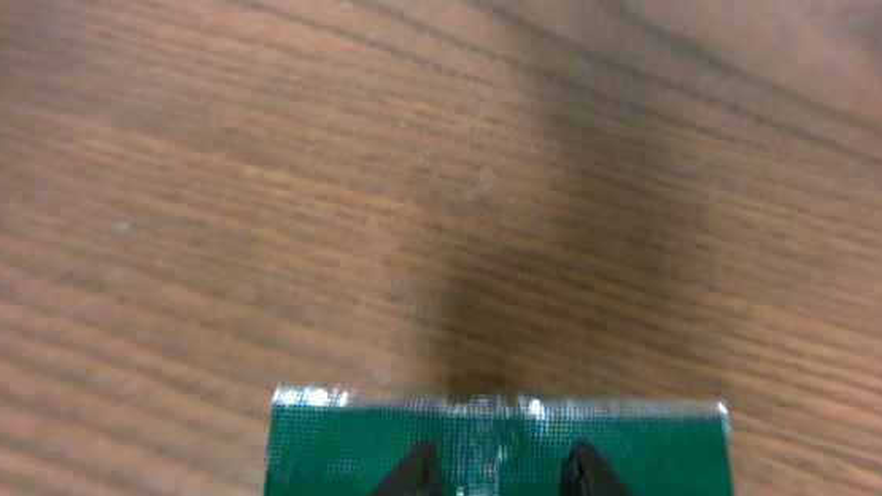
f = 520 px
Moving forward 8 centimetres along where it's aimed, does the hand stay short of the green package? Write 1 for yes and 0 for no.
=> 0
The green package, relative to the gripper: left side or right side? Tell me briefly.
=> With the gripper as reference, the green package sits to the left.
